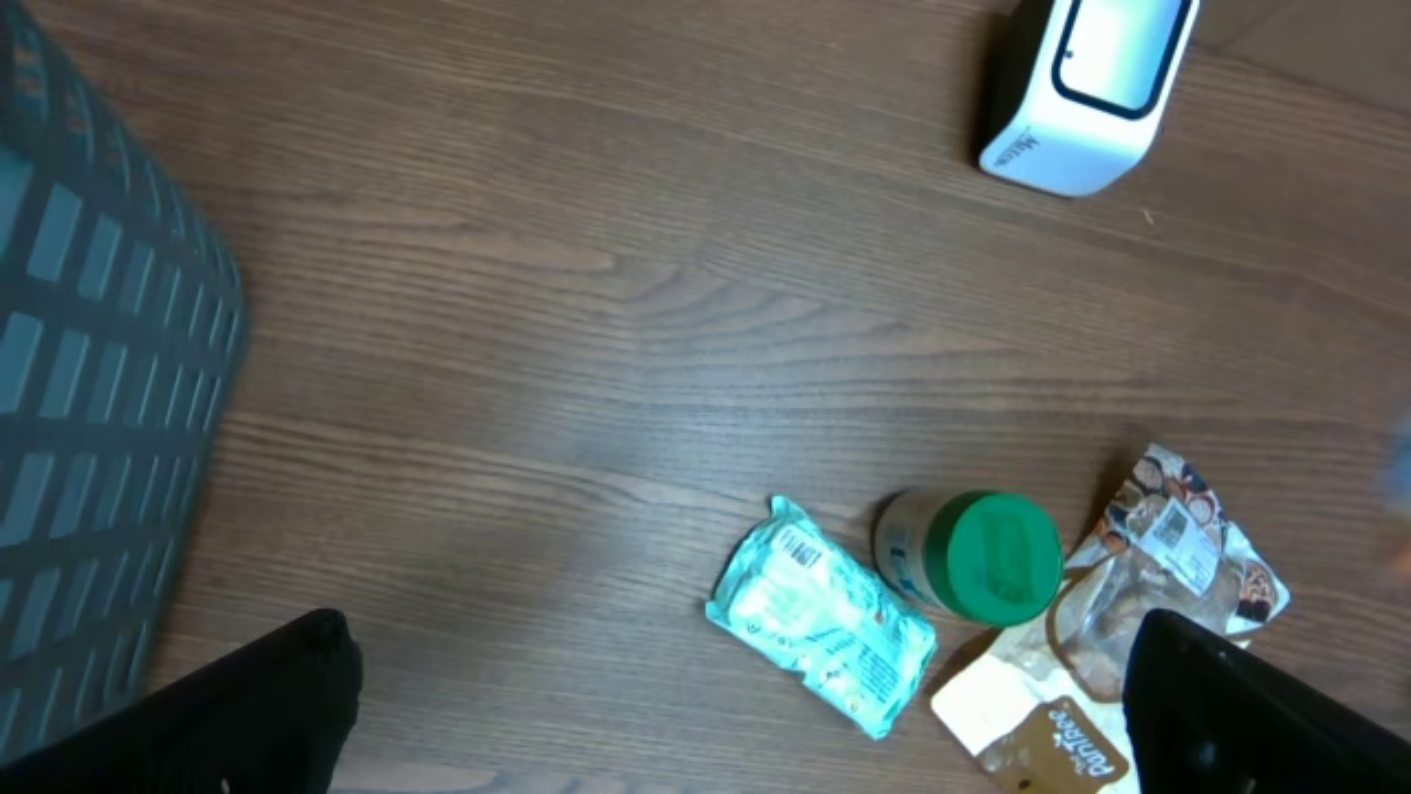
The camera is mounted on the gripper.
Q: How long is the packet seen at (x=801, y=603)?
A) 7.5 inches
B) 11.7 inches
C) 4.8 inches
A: C
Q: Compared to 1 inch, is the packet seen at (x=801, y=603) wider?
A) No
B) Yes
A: B
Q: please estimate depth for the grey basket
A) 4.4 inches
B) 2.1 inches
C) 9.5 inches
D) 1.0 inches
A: C
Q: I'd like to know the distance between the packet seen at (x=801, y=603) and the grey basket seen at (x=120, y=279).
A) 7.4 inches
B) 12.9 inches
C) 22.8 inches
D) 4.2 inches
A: B
